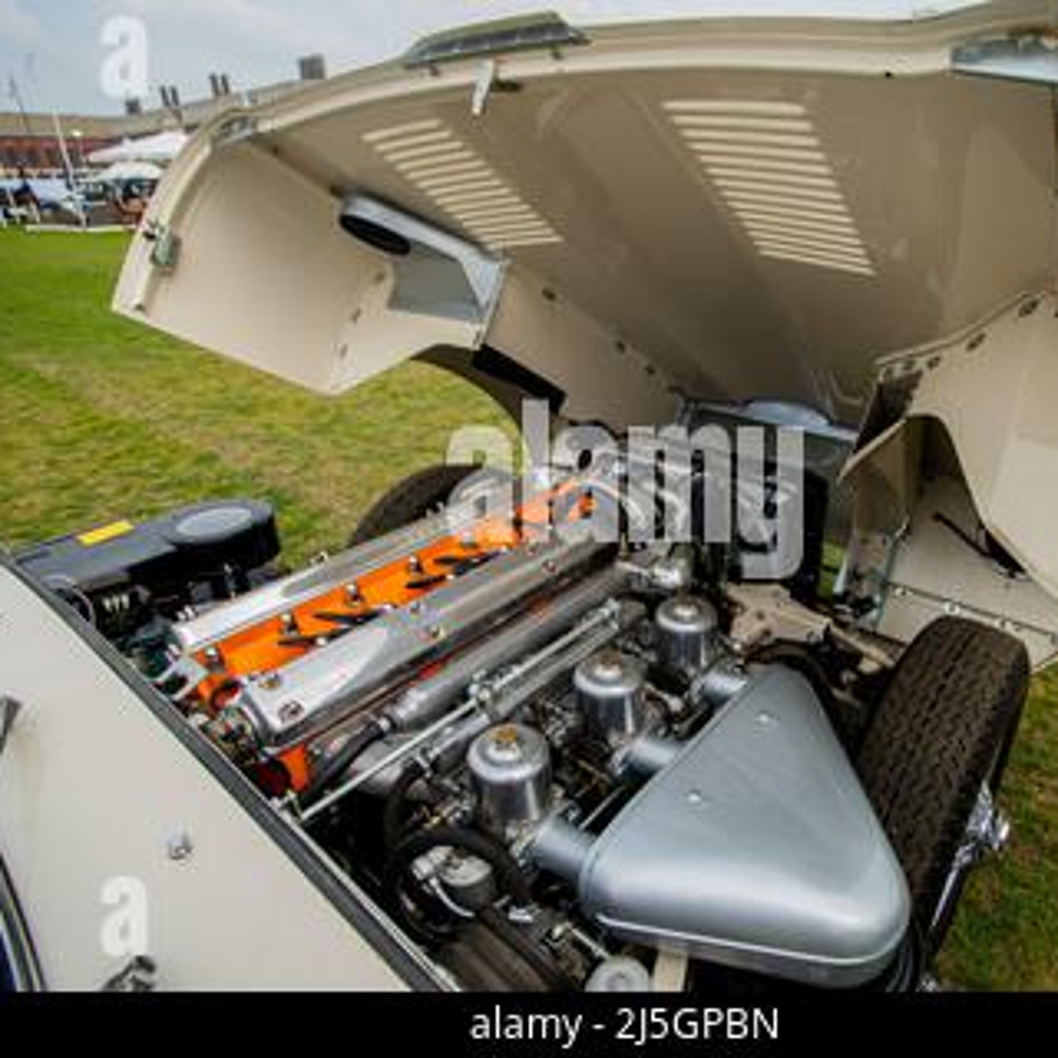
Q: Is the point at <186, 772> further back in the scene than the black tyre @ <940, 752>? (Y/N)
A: N
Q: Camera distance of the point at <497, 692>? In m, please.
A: 1.279 m
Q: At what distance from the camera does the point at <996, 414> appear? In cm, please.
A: 133.1 cm
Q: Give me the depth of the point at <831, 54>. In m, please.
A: 0.978 m
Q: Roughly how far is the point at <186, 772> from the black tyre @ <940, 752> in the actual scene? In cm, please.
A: 99.2 cm
